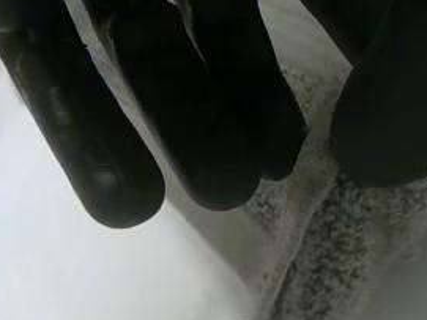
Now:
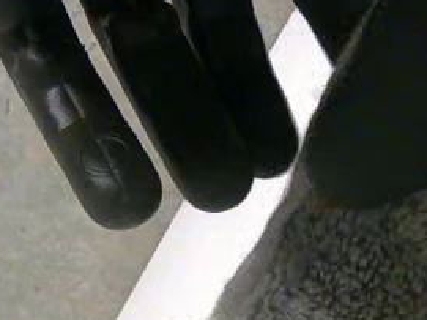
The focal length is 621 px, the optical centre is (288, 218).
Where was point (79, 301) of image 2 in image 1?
out of view
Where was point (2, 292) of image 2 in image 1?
out of view
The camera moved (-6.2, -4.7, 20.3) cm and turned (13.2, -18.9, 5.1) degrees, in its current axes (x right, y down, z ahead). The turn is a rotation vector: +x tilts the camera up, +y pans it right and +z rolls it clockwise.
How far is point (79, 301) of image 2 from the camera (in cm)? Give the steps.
Same point in image 1: out of view, so can't triangulate
Estimated depth ≈ 50.0 cm
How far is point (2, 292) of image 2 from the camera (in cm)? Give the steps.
Same point in image 1: out of view, so can't triangulate
Estimated depth ≈ 47.6 cm
